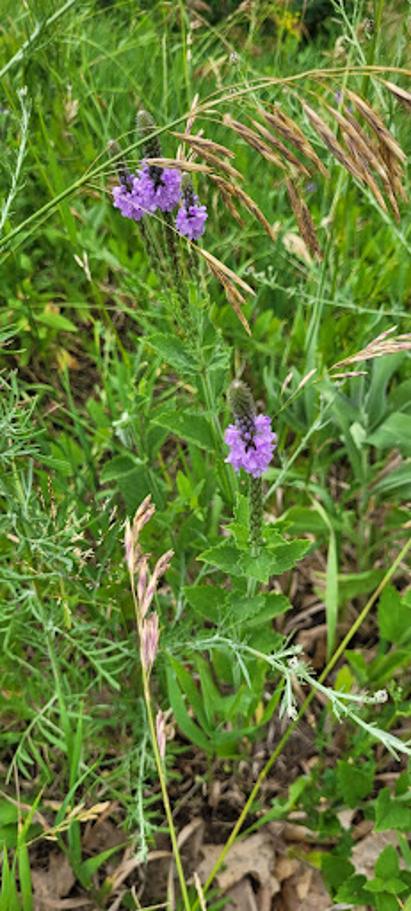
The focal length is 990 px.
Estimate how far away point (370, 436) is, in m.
0.60
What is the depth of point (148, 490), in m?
0.55
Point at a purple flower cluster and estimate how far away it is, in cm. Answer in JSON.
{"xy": [161, 198], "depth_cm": 45.8}
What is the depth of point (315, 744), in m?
0.57
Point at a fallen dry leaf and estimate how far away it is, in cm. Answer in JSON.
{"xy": [242, 863], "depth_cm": 54.0}
